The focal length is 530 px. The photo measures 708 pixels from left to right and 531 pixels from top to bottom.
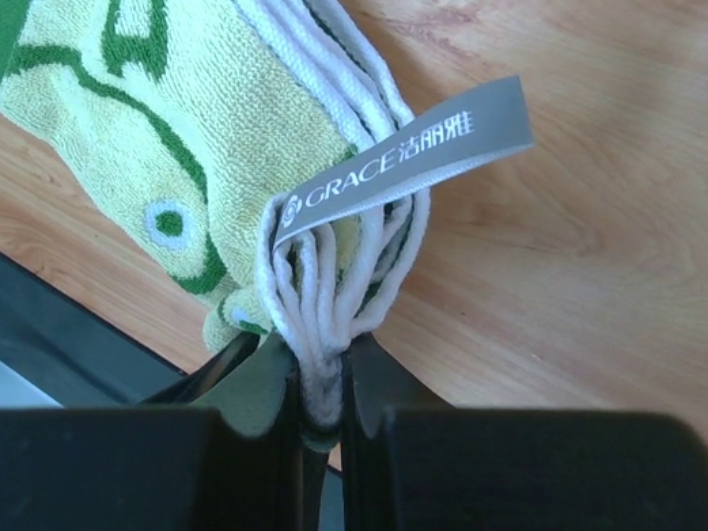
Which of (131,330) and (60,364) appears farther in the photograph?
(60,364)

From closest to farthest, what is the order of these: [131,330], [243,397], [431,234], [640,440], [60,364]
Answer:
[640,440] < [243,397] < [431,234] < [131,330] < [60,364]

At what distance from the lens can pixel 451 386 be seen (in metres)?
0.190

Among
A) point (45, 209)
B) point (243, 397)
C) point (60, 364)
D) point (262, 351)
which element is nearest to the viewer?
point (243, 397)

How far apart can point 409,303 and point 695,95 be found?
0.321 feet

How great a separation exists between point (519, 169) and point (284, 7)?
7.2 centimetres

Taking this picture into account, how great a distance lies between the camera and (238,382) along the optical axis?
0.288 feet

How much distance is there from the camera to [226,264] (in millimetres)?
163

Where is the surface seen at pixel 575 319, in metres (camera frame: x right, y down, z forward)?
(0.063, 0.015, 0.153)

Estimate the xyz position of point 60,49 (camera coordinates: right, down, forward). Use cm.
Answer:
(-9.6, -7.1, 16.4)

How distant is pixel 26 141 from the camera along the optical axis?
229 mm

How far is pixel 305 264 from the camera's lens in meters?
0.121

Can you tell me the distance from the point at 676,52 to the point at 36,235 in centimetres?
28.6

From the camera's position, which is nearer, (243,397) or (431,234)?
(243,397)

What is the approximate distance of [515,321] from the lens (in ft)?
0.534

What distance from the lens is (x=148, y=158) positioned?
0.171m

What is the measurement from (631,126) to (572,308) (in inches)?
2.12

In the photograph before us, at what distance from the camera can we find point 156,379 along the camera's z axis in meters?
0.285

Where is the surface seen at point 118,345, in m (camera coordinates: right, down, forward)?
(-0.130, 0.044, 0.286)

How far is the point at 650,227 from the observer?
0.130m

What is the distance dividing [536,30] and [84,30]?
131 mm

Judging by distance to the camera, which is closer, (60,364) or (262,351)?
(262,351)

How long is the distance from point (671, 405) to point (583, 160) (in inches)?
3.08
